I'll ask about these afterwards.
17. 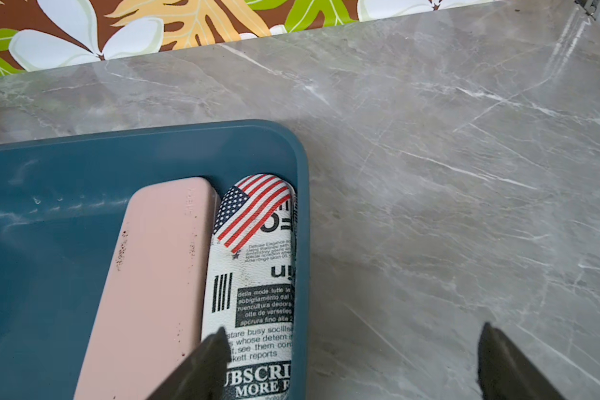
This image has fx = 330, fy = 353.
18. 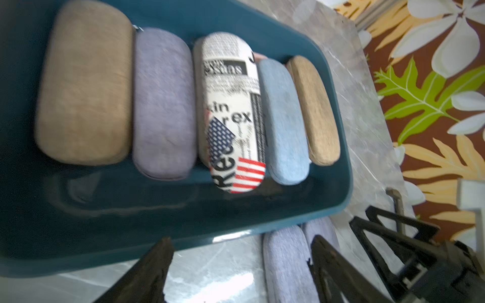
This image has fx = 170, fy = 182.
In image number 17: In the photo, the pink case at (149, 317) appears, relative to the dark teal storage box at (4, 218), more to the right.
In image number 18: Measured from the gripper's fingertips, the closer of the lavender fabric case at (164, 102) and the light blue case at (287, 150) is the light blue case.
